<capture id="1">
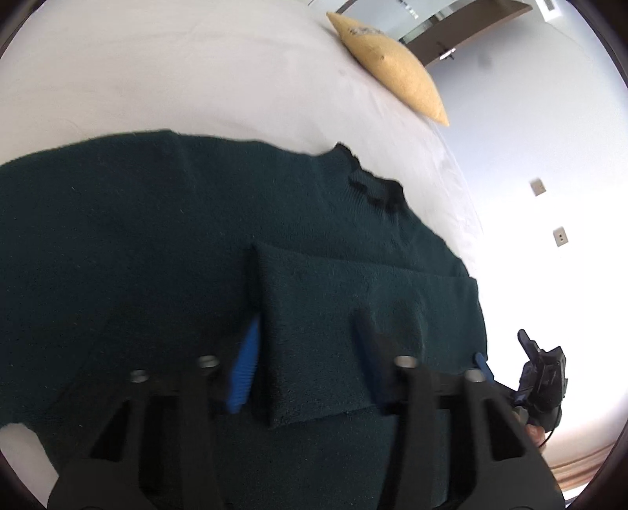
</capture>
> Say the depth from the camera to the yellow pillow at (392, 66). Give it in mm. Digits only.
463
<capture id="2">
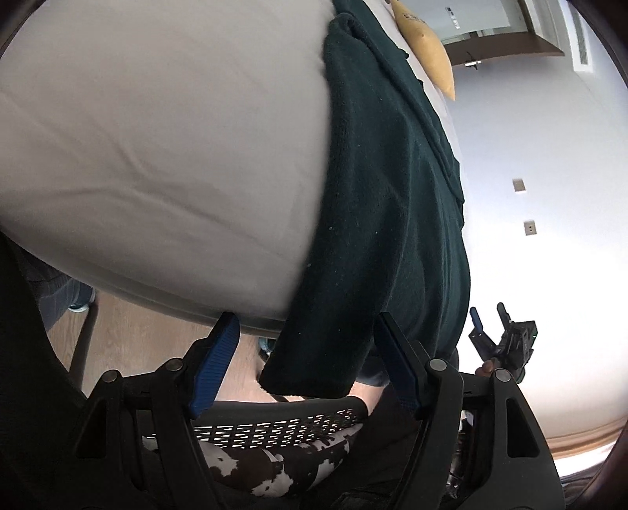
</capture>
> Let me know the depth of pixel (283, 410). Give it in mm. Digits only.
266
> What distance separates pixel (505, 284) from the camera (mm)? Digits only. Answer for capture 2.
1191
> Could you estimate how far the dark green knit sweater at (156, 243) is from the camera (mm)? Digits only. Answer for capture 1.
115
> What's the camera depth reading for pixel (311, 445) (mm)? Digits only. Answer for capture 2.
263
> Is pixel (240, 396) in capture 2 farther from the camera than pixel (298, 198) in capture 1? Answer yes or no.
yes
